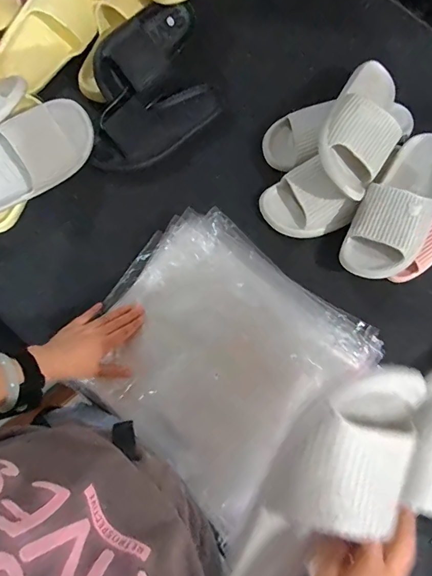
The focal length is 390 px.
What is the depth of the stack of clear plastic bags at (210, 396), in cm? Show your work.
Edges: (376, 330), (214, 527)
Actual span ≈ 40.3 cm
Apparent span = √((376 − 214)² + (527 − 330)²) = 255 px
Depth = focal length × actual span ÷ apparent span = 390 × 40.3 ÷ 255 = 61.6 cm
